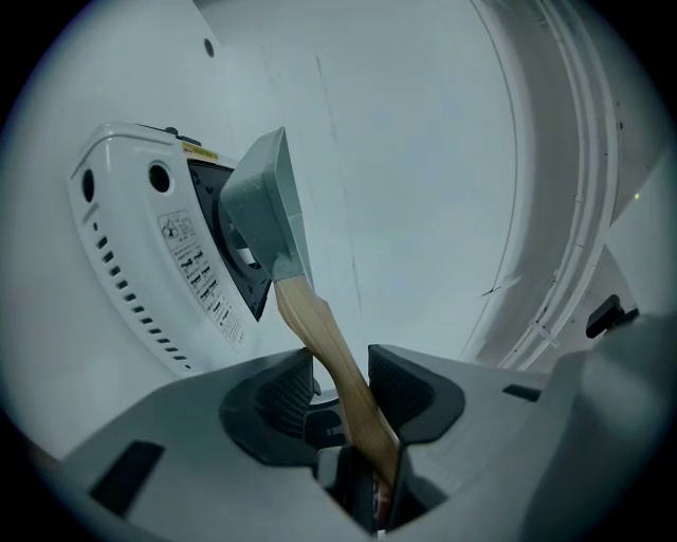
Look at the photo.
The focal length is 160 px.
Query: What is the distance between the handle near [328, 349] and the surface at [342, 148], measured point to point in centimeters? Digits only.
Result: 55.7
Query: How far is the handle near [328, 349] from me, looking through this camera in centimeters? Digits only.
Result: 8.7
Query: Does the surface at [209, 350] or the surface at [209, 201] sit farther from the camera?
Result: surface at [209, 201]
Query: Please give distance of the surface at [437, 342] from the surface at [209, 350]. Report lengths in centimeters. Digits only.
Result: 149.3
